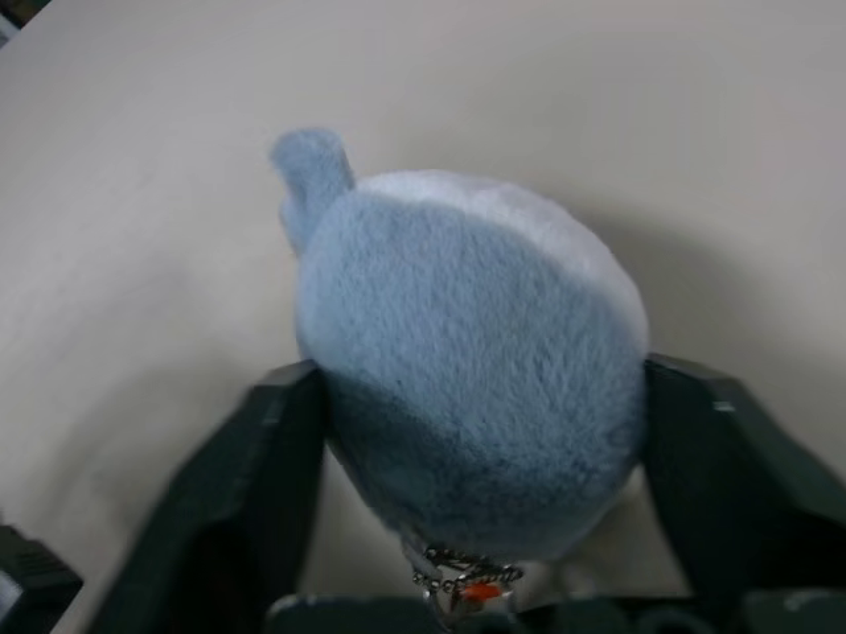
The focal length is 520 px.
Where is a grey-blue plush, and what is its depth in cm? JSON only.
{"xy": [469, 355], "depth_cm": 8.1}
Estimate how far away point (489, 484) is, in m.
0.082
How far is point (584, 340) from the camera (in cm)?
8.0
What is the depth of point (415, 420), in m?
0.083
